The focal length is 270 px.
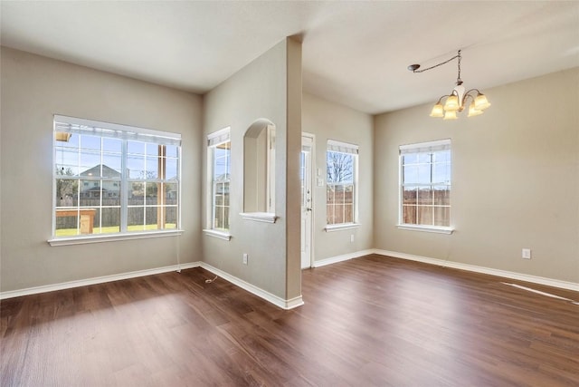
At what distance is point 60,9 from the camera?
2424 millimetres

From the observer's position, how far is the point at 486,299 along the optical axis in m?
3.10

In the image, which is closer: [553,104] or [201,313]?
[201,313]

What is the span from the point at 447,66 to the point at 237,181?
123 inches

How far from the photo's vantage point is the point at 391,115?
5.42m

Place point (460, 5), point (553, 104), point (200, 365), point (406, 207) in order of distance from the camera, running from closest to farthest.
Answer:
point (200, 365) → point (460, 5) → point (553, 104) → point (406, 207)

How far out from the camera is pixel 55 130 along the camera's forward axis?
3350 millimetres

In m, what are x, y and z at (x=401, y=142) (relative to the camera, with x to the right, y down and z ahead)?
(2.20, -1.00, 5.25)

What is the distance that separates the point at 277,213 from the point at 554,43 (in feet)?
11.7

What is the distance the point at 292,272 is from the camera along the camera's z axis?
2908 millimetres

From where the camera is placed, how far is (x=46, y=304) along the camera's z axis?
290cm

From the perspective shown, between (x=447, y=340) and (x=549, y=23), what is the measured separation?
3.10m

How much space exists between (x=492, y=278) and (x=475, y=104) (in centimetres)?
261

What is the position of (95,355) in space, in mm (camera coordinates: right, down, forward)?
(-1454, 1214, 1999)

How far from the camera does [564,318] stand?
2629mm

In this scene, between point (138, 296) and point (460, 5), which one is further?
point (138, 296)

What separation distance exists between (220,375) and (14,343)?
1.79 m

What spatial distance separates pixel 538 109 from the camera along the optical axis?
3738mm

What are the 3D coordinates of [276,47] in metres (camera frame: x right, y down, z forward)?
(-0.15, -1.63, 2.99)

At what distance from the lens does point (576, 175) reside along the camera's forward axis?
3.47 metres

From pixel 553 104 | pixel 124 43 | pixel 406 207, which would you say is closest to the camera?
pixel 124 43

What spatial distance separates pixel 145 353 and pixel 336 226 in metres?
3.54
